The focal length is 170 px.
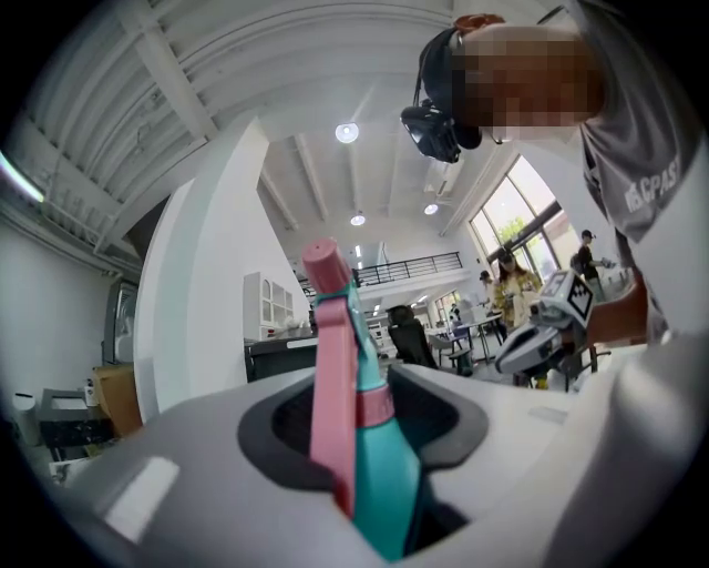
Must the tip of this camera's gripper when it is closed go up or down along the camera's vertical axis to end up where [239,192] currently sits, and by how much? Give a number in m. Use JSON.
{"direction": "up", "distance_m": 0.471}

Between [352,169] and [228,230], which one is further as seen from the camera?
[352,169]

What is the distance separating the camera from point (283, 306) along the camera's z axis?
2.340m

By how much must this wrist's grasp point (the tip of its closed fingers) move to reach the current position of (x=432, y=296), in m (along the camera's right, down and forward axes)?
(3.728, 0.622, 7.814)

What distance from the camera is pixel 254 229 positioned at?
2247mm

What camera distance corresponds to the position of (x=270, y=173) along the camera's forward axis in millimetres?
4686

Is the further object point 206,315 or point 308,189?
point 308,189

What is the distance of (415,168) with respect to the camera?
5.125m

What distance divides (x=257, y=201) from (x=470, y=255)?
735.1 centimetres

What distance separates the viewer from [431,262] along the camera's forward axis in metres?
6.914

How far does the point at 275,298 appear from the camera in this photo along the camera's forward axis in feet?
7.049

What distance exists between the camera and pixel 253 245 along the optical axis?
86.14 inches

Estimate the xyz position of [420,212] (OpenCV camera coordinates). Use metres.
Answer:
(2.929, -3.309, 7.214)

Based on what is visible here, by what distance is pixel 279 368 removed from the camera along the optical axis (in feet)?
1.789

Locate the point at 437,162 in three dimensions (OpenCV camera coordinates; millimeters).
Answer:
(2523, -3843, 4358)

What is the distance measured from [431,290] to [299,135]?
24.640ft

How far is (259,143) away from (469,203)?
6.857 metres

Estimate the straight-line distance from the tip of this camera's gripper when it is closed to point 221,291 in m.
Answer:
0.582

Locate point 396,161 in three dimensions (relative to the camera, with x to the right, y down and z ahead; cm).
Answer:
(127.8, -406.3, 479.1)

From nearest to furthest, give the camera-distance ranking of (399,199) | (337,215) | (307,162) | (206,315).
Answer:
1. (206,315)
2. (307,162)
3. (399,199)
4. (337,215)

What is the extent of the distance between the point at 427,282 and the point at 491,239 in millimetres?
3014

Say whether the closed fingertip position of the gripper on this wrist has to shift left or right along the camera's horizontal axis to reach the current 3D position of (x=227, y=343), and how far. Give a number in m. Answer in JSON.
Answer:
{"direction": "left", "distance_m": 0.426}

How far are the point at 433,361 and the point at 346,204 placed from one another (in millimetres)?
6968

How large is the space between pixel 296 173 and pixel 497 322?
689.6 centimetres

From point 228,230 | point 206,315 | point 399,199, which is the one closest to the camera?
point 206,315

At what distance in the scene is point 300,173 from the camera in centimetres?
502.2

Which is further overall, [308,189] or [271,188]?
[308,189]
